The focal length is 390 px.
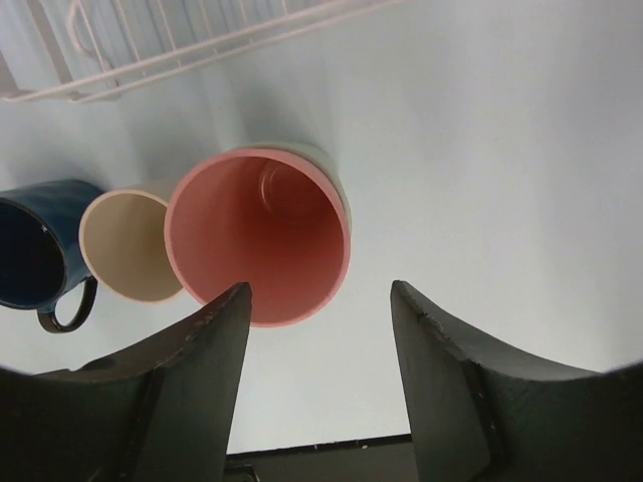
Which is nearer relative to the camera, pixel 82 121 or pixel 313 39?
pixel 313 39

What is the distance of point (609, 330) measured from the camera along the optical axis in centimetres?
35.5

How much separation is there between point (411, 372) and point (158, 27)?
1.026 ft

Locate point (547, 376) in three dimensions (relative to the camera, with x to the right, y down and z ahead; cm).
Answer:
(3.4, 2.0, 6.0)

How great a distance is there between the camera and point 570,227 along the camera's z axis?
1.068 ft

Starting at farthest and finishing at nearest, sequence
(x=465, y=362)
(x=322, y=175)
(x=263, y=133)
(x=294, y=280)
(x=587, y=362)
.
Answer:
(x=587, y=362)
(x=263, y=133)
(x=294, y=280)
(x=322, y=175)
(x=465, y=362)

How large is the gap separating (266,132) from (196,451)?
0.270 metres

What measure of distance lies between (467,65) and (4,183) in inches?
16.03

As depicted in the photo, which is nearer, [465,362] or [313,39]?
[465,362]

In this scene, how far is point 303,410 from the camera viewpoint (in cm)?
41.6

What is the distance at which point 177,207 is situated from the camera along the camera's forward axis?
183mm

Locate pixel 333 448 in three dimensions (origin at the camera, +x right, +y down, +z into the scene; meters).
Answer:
(0.009, 0.225, 0.429)

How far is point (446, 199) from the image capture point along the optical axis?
326 mm

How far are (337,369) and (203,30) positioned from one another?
32.1 cm

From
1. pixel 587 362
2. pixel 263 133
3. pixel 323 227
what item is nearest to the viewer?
pixel 323 227

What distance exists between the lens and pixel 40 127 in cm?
33.0

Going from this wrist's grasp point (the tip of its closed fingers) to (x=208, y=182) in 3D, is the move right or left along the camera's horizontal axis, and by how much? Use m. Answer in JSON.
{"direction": "left", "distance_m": 0.056}

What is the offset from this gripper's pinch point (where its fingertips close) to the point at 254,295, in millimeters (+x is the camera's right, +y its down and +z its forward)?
(-36, 10, 62)

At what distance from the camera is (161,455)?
71 millimetres

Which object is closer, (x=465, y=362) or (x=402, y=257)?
(x=465, y=362)

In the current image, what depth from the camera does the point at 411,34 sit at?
0.939ft

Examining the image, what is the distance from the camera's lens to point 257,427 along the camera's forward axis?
1.409ft

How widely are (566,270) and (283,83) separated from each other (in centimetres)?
28.6

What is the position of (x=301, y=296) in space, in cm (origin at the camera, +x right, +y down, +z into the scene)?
(-1.2, 2.8, 20.7)

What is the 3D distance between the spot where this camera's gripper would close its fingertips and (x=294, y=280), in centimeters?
7.6

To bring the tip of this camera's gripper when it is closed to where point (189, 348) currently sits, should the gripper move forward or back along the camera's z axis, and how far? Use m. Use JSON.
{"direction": "back", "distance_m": 0.065}

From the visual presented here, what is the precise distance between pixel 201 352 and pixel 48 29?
1.127 feet
